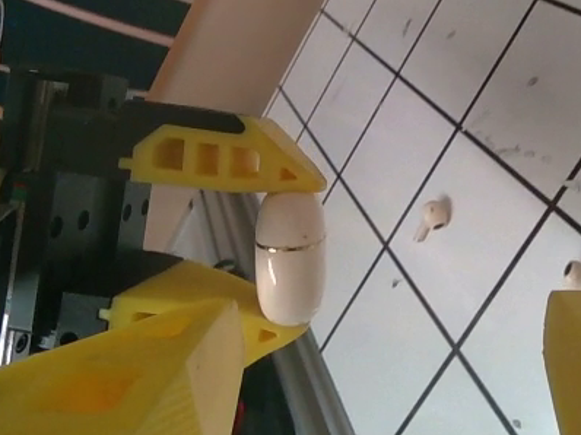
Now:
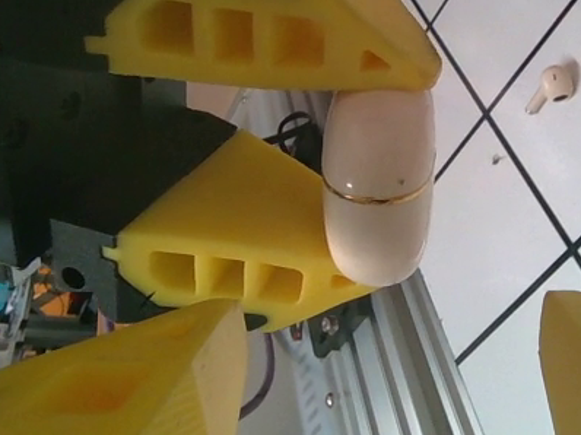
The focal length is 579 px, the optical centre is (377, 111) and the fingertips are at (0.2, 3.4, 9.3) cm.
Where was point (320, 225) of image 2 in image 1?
[253, 290]
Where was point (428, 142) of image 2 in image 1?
[320, 219]
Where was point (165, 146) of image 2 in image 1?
[132, 266]
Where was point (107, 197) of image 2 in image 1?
[103, 282]
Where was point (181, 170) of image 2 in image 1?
[154, 271]
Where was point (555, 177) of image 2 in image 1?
[439, 291]
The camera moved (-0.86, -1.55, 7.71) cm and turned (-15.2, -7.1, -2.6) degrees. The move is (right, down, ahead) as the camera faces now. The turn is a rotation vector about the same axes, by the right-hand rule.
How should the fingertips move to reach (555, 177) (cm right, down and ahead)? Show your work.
Same point in image 1: (439, 291)
Lens distortion: small
Without the rotation = (439, 291) rotated by (15.2, 7.1, 2.6) degrees = (504, 138)
Shift in x = 504 - 555 = -51 px
Pixels from centre = 504 - 377 = 127 px
Depth = (focal length * move right - pixels from centre * move ahead) / shift = (579 * (-0.86) - 127 * 7.71) / (-51) = (-497.94 - 979.17) / (-51) = -1477.11 / (-51) = 29.0 cm
Right of the camera = (x - centre x) * depth / focal length = (555 - 377) * 29.0 / 579 = 8.9 cm
Down from the camera = (y - centre y) * depth / focal length = (177 - 111) * 29.0 / 579 = 3.3 cm
Offset = (right, down, depth) - fingertips = (8.9, 3.3, 29.0) - (0.2, 3.4, 9.3) = (8.7, -0.1, 19.7) cm
Between the fingers? no
